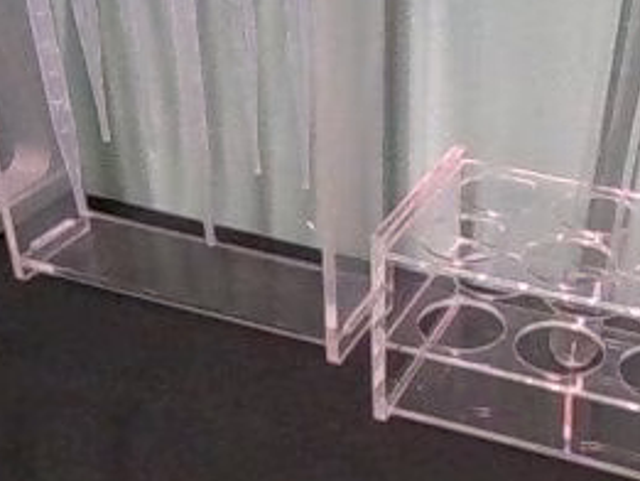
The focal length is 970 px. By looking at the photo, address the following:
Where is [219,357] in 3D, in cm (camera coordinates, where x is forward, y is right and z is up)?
(37.4, -3.7, -4.4)

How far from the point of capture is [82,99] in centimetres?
45.3

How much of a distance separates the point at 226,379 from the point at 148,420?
0.107 ft

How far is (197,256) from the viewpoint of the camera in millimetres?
433

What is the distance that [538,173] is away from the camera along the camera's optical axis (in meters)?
0.372

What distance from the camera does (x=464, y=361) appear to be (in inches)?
13.44

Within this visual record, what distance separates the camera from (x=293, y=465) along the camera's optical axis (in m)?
0.321

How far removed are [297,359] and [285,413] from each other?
31mm

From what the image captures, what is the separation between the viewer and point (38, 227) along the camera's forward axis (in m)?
0.433

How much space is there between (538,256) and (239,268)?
12.9 cm

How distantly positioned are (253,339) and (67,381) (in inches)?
2.73

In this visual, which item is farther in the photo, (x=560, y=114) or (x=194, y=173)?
(x=194, y=173)

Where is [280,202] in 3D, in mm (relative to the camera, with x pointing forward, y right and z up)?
(445, -17, 17)

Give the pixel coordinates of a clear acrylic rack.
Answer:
(628, 344)

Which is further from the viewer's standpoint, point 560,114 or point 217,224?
point 217,224

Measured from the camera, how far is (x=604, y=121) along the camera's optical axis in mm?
351

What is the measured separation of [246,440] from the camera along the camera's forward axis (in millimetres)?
333
